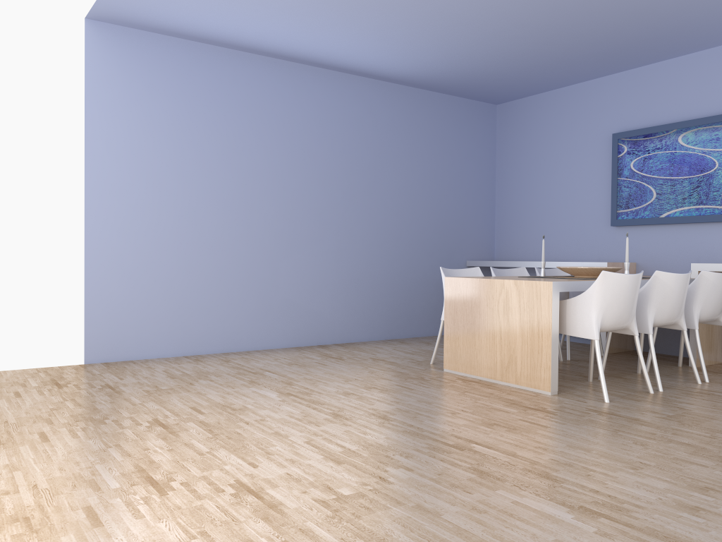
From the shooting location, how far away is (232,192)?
5.58 m

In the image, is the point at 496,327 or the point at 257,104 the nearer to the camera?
the point at 496,327

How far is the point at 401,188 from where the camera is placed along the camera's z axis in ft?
21.9

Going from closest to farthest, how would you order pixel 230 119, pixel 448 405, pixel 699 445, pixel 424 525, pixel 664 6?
pixel 424 525
pixel 699 445
pixel 448 405
pixel 664 6
pixel 230 119

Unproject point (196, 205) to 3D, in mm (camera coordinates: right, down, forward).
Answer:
(-1421, -569, 5396)

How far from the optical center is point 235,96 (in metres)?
5.57

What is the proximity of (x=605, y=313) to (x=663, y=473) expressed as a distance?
4.92ft

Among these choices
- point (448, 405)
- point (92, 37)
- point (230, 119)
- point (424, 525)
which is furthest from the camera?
point (230, 119)

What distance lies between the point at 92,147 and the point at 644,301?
167 inches

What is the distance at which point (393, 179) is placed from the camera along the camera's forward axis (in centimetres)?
660

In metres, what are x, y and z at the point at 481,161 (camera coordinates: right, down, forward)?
(1.42, -1.29, 7.33)

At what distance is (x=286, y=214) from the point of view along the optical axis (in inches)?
232

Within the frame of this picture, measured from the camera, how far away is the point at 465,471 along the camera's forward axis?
2.51 m

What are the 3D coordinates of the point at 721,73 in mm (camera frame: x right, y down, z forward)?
(3075, -1680, 5331)

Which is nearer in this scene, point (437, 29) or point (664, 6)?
point (664, 6)

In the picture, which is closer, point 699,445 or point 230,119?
point 699,445

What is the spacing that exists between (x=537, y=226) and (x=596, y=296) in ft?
10.5

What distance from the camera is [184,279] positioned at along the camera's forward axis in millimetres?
5349

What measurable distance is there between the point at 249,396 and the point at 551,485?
2032 millimetres

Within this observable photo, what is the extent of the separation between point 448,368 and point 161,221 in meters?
2.65

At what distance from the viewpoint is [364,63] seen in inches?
233

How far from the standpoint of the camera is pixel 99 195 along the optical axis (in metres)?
4.95

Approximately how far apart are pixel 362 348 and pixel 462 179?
2.44 m
